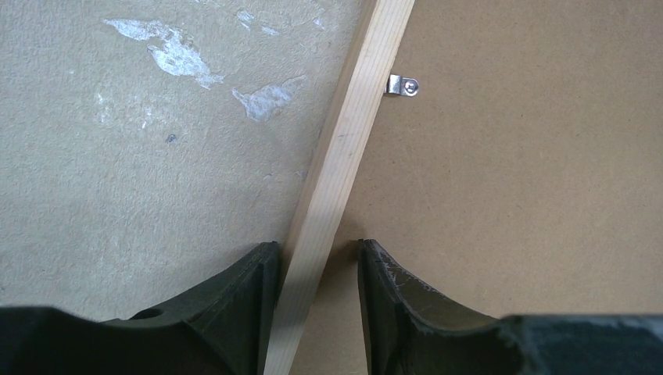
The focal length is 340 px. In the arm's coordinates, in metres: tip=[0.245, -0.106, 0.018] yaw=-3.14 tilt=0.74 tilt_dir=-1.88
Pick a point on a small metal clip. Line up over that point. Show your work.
Small metal clip: at (401, 86)
Spot straight below the gripper: (317, 245)
Error right in the image ≈ 0.039 m
Error up in the image ≈ 0.071 m
Image right, in the arm's axes = (cos(yaw), sin(yaw)) = (cos(-3.14), sin(-3.14)) = (-1.000, -0.002)
Image up, in the arm's axes = (-sin(yaw), cos(yaw)) = (0.002, -1.000)
Move = error right · image right + error up · image up = 0.039 · (-1.000, -0.002) + 0.071 · (0.002, -1.000) = (-0.039, -0.071) m
Target = tip + move = (0.245, -0.106) + (-0.039, -0.071) = (0.206, -0.177) m
Length of the move = √((-0.039)² + (-0.071)²) = 0.081 m
Already lined up (within 0.02 m)? 0.081 ≥ 0.02, so no
